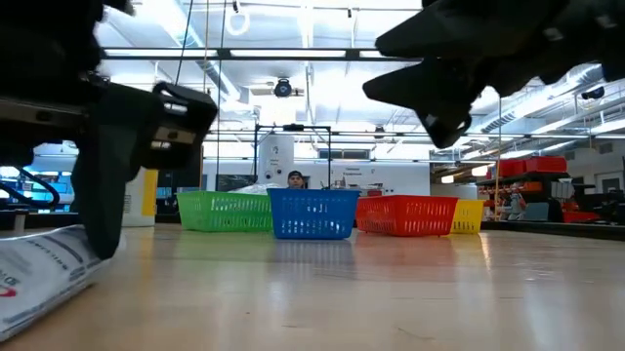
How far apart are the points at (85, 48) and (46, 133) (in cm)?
4.6
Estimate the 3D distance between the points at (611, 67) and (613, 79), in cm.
0.9
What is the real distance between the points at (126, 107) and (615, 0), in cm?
29.2
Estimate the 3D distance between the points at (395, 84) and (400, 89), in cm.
0.5
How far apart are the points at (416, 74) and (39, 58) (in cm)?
21.5
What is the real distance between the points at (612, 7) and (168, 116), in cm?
28.5
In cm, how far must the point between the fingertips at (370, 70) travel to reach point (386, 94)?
2.2
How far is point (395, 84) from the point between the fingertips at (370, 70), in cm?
2.9
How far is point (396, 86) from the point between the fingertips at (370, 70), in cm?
2.9
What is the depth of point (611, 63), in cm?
24.7
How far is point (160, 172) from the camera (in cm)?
20.0
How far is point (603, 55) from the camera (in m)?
0.22
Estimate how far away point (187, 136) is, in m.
0.20
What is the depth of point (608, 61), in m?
0.25
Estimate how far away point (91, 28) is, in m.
0.15
